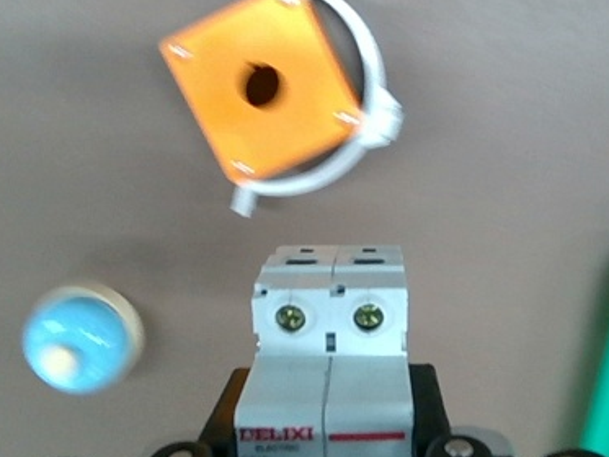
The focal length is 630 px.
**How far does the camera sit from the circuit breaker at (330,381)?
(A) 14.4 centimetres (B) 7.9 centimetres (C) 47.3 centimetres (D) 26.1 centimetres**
(A) 14.4 centimetres

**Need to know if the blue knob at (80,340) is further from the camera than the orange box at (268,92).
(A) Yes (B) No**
(A) Yes

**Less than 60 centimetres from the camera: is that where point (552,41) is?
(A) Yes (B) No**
(A) Yes

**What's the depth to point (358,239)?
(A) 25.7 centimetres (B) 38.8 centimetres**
(B) 38.8 centimetres

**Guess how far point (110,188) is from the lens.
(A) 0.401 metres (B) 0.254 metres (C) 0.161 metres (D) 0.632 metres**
(A) 0.401 metres

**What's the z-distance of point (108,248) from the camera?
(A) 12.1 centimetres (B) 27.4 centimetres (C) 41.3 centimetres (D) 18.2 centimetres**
(C) 41.3 centimetres

